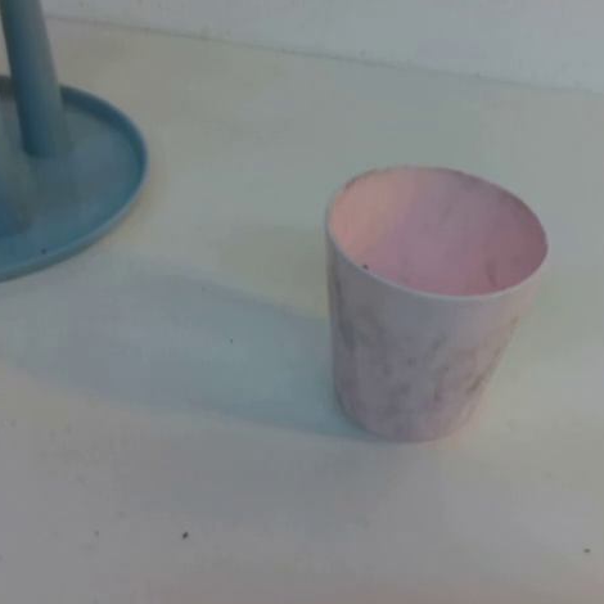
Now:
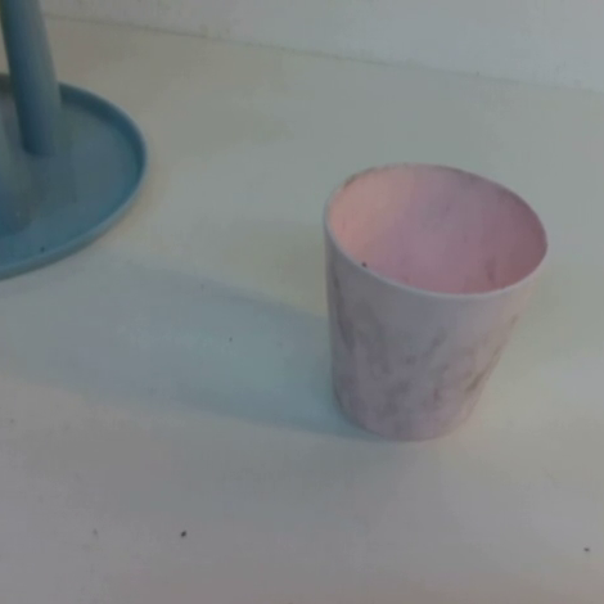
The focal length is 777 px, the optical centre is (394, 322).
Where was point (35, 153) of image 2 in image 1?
[36, 155]
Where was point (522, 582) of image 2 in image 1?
[522, 584]
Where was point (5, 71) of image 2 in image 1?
[7, 73]
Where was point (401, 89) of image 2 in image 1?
[401, 91]
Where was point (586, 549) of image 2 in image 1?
[586, 550]
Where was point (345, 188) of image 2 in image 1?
[346, 190]
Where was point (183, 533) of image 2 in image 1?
[184, 535]
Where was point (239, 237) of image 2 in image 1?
[240, 238]
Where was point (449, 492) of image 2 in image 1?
[449, 494]
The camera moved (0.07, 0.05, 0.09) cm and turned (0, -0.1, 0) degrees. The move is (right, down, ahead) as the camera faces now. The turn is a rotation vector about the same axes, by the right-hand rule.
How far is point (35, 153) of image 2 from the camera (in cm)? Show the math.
Same point in image 1: (36, 155)
Lens distortion: small
Corrected for the turn = (36, 155) rotated by (0, 0.1, 0) degrees = (38, 155)
Parallax in x = 38 - 35 = 3 px, too small to triangulate
Depth by eye ≈ 42.2 cm
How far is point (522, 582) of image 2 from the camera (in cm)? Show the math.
Same point in image 1: (522, 584)
Lens distortion: small
Corrected for the turn = (522, 584) rotated by (0, 0.1, 0) degrees = (523, 584)
Parallax in y = 584 - 582 = 2 px, too small to triangulate
Depth by eye ≈ 26.2 cm
